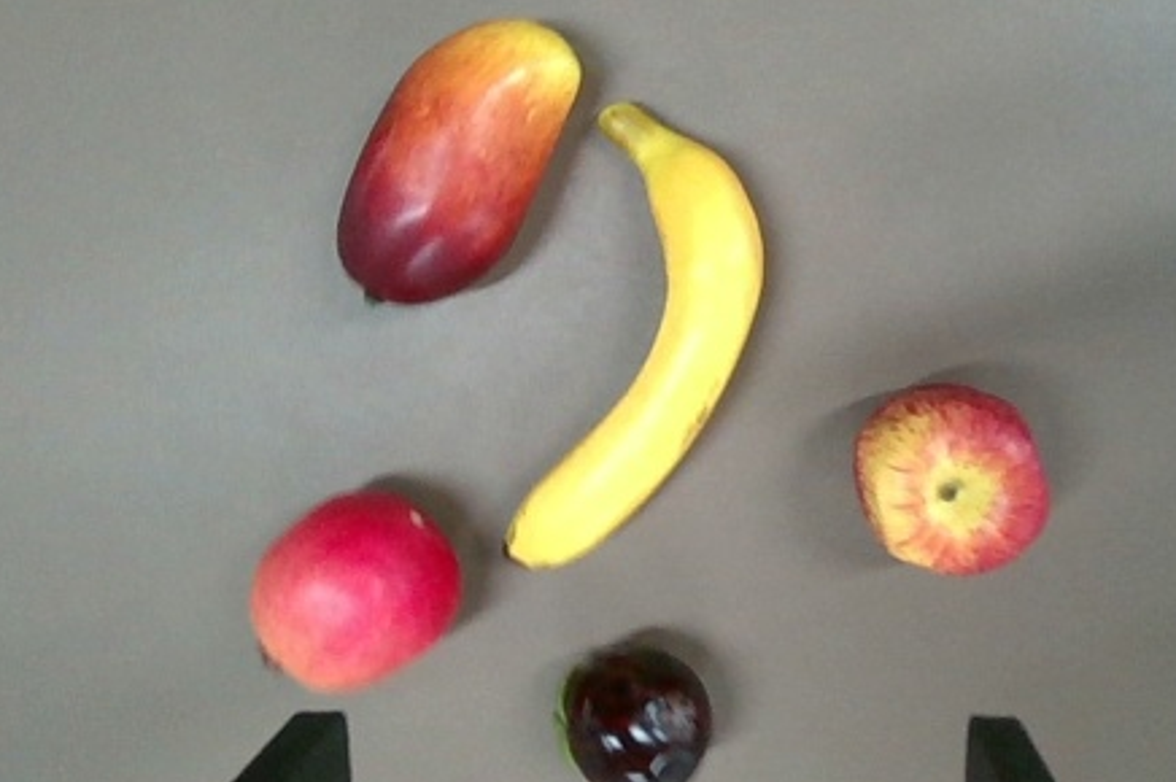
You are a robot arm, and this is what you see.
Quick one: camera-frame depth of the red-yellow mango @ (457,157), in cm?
~37.7 cm
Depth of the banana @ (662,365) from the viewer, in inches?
~15.8 in
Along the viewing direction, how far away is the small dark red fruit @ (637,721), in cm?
~41.0 cm
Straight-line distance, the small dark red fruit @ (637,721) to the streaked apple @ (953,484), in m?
~0.155 m
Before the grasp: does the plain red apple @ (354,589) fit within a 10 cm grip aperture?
Yes
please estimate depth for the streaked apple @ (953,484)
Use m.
~0.375 m
